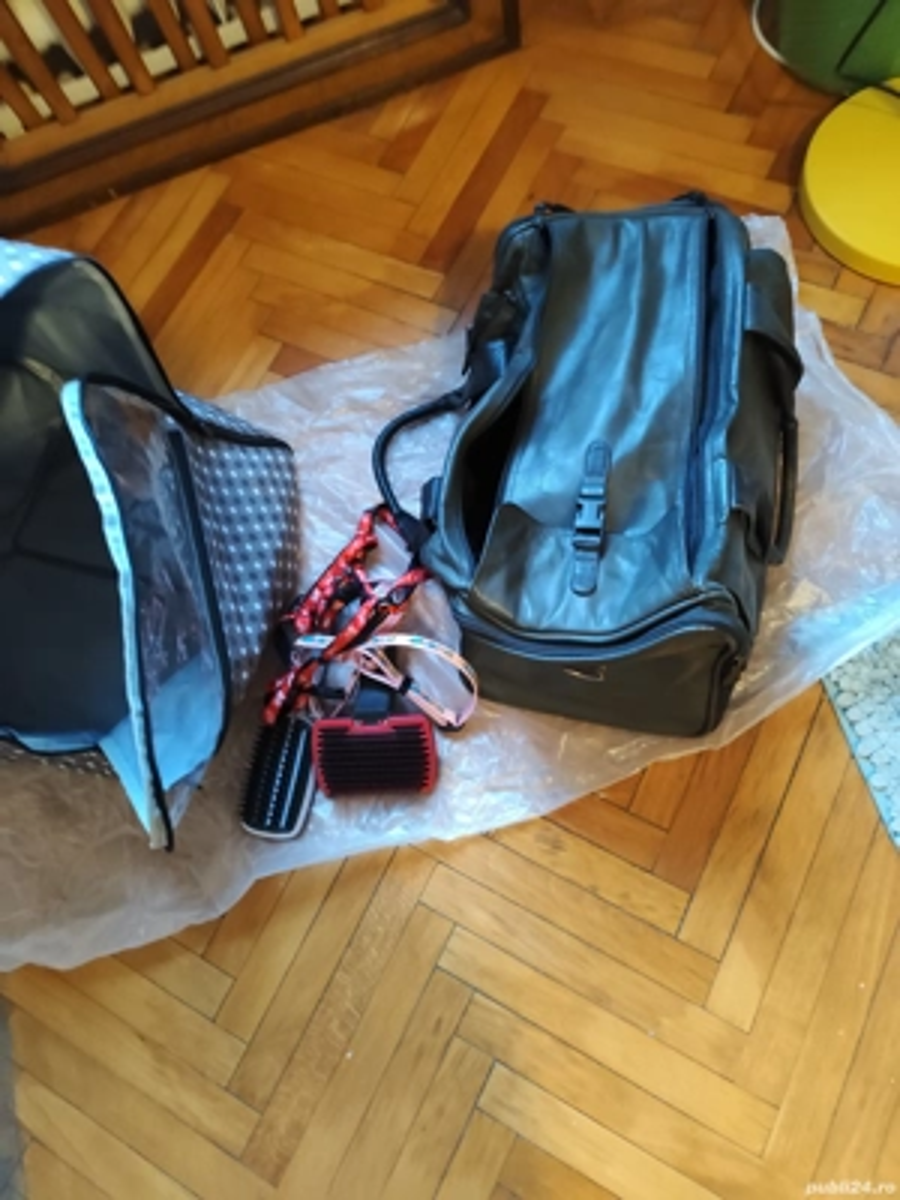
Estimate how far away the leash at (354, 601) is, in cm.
95.6
